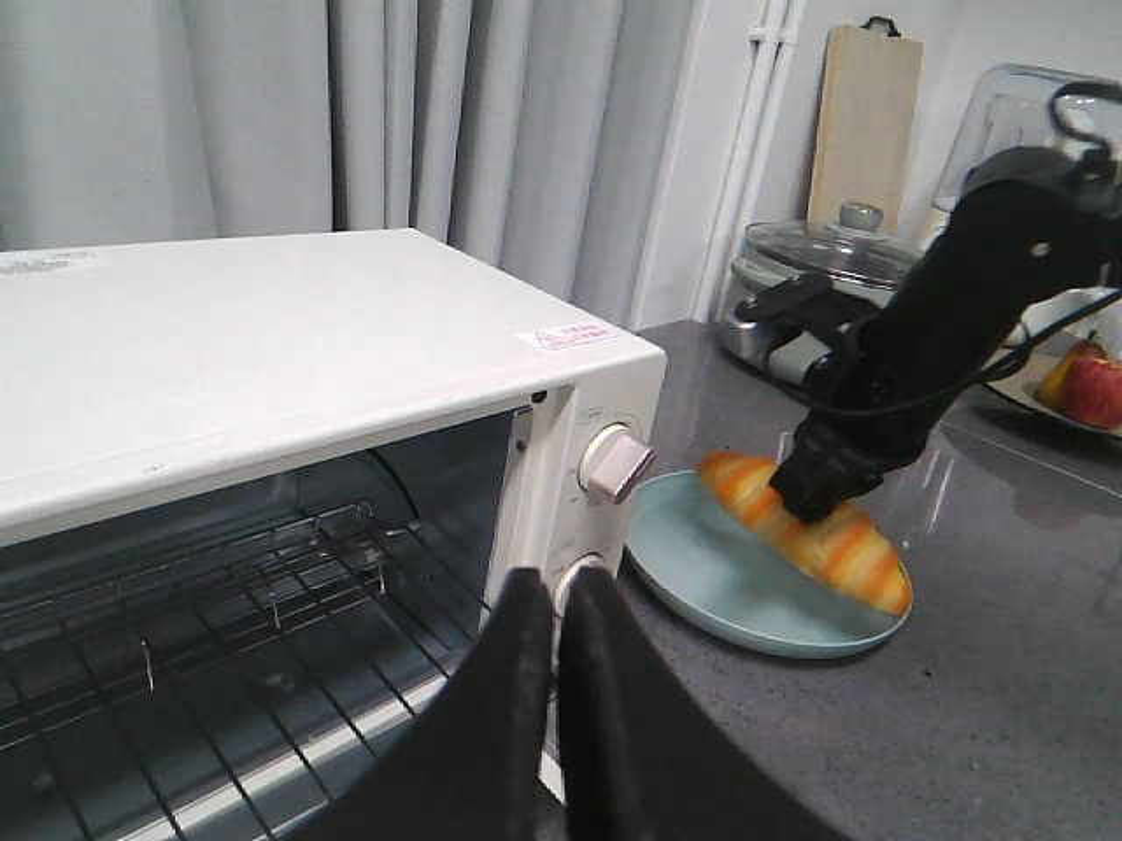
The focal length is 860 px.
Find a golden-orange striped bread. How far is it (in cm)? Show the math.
Pixel: (838, 551)
Edge pixels: (698, 467), (908, 582)
Size in the image = sqrt((908 - 698)^2 + (582 - 467)^2) = 239 px
True size: about 14.8 cm
Distance = focal length * true size / size in the image = 860 * 14.8 / 239 = 53.3 cm
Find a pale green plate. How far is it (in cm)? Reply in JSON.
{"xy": [719, 577], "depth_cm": 57.6}
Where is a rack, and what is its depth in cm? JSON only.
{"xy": [207, 692], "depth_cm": 39.6}
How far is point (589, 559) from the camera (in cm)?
41.4
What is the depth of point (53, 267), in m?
0.380
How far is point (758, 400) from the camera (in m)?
0.854
